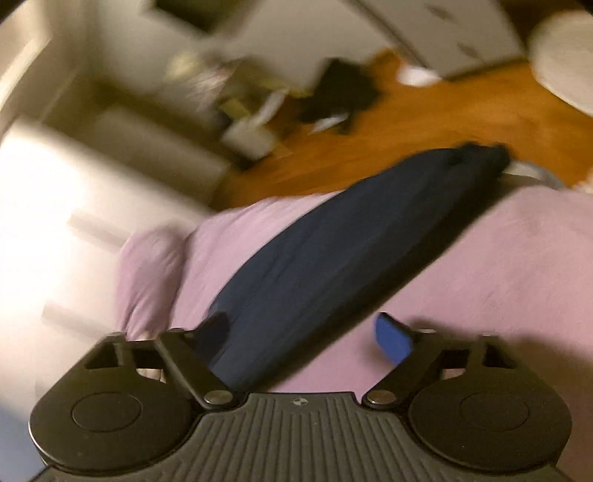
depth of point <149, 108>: 2.60 m
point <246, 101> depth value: 1.96 m
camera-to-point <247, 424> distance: 0.05 m
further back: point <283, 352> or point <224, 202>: point <224, 202>
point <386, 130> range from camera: 1.24 m
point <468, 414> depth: 0.04 m
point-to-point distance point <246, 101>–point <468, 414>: 2.33 m
